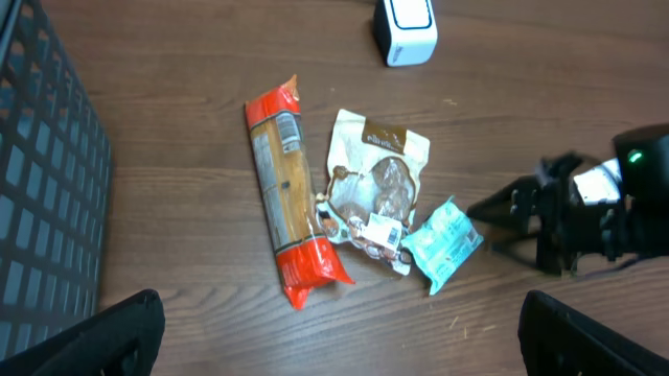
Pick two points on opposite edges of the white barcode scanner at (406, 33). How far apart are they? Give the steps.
Physical size ≈ 11.0 cm
Edge pixels: (374, 33), (437, 33)
Size in the image = 437 - 374 = 63 px
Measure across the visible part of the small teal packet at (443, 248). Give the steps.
Physical size ≈ 7.3 cm
Edge pixels: (422, 225), (459, 266)
Size in the image = √((459 - 422)² + (266 - 225)²) = 55 px
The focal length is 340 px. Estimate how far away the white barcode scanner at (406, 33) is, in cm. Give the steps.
Distance from the camera = focal length · physical size / size in the image = 340 · 11.0 / 63 = 59.4 cm
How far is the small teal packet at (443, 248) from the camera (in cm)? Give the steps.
Distance from the camera = focal length · physical size / size in the image = 340 · 7.3 / 55 = 45.1 cm
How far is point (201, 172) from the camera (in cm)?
46.0
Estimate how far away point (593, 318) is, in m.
0.485
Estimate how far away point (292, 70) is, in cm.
56.2
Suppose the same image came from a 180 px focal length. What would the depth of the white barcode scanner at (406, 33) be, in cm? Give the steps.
Distance from the camera = focal length · physical size / size in the image = 180 · 11.0 / 63 = 31.4 cm
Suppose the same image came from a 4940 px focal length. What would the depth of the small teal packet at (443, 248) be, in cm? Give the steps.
Distance from the camera = focal length · physical size / size in the image = 4940 · 7.3 / 55 = 655.7 cm
